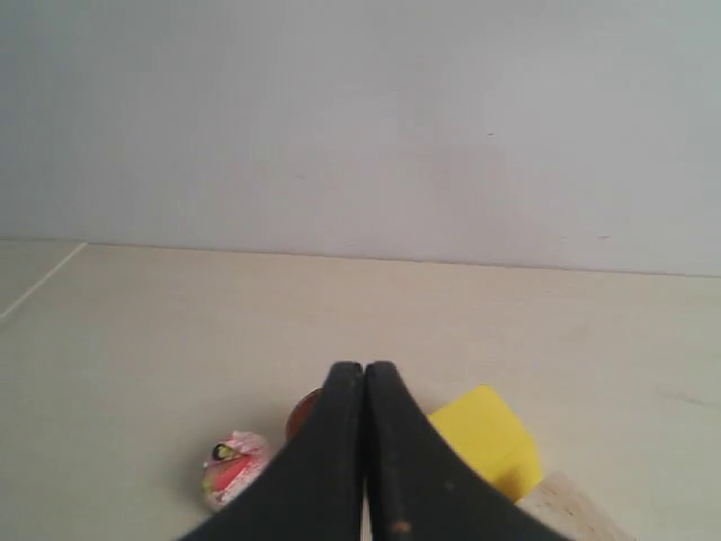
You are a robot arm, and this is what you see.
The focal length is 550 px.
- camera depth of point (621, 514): 40 centimeters.
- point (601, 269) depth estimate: 58 centimeters.
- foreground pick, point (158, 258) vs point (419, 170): Point (419, 170).
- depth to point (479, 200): 59 centimeters.
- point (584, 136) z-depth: 49 centimeters.
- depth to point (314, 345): 63 centimeters.
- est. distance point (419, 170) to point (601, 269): 22 centimeters.
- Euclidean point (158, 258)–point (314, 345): 39 centimeters.
